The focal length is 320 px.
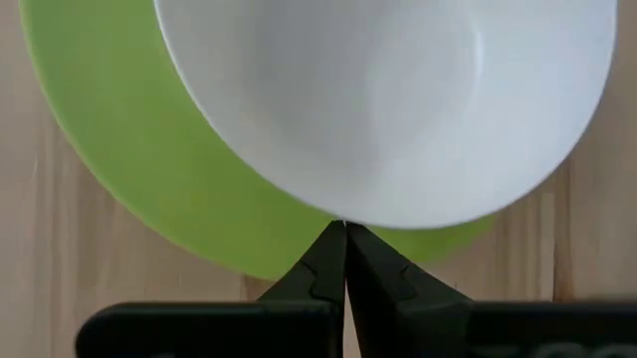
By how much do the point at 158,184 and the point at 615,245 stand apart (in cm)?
26.8

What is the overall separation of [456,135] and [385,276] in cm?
9.9

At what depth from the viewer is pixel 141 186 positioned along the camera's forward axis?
147mm

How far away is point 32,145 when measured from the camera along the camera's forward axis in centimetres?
14.2

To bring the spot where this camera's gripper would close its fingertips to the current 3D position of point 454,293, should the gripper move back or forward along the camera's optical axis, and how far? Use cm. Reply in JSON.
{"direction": "back", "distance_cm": 4.9}

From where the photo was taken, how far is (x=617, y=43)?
0.20 m

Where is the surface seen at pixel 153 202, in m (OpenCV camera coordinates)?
(-0.077, 0.010, 0.148)

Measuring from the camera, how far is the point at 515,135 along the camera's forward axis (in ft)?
0.44

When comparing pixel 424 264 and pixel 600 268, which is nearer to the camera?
pixel 424 264

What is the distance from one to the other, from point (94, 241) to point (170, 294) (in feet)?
0.14

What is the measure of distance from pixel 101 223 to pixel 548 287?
246mm

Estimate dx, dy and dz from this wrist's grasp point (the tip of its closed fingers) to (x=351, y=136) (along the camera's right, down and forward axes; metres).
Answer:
(0.004, -0.039, 0.036)

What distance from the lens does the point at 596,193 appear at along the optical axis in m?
0.20

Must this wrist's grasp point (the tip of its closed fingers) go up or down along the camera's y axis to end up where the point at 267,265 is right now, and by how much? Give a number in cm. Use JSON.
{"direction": "down", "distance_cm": 2.1}

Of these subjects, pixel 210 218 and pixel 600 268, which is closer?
pixel 210 218

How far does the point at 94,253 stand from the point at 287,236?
0.290ft

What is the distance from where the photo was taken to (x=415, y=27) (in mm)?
156

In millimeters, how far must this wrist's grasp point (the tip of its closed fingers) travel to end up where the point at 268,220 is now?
59

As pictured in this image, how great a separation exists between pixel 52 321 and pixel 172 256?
0.06 m

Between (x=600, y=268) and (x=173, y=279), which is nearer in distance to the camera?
(x=173, y=279)

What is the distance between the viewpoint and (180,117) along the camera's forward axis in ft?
0.50

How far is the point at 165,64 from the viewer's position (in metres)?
0.15

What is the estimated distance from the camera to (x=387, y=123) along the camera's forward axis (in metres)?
0.15

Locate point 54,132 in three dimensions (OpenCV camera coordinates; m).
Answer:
(-0.120, -0.022, 0.144)

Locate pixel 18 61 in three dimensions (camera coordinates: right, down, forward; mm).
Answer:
(-134, -54, 142)
